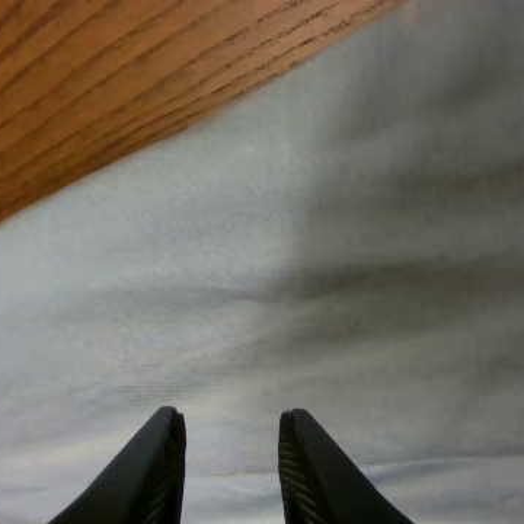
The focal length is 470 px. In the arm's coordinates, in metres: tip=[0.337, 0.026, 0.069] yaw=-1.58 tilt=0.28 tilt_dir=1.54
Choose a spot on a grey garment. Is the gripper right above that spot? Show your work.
Grey garment: at (395, 255)
Going straight down, the gripper lands at: (293, 274)
Error right in the image ≈ 0.032 m
Error up in the image ≈ 0.010 m
Image right, in the arm's axes = (cos(yaw), sin(yaw)) = (cos(-1.58), sin(-1.58)) = (-0.009, -1.000)
Image up, in the arm's axes = (-sin(yaw), cos(yaw)) = (1.000, -0.009)
Move = error right · image right + error up · image up = 0.032 · (-0.009, -1.000) + 0.010 · (1.000, -0.009) = (0.010, -0.032) m
Target = tip + move = (0.337, 0.026) + (0.010, -0.032) = (0.347, -0.006) m
Distance to move = √(0.010² + (-0.032)²) = 0.034 m
Lined up (within 0.02 m)? 0.034 ≥ 0.02, so no
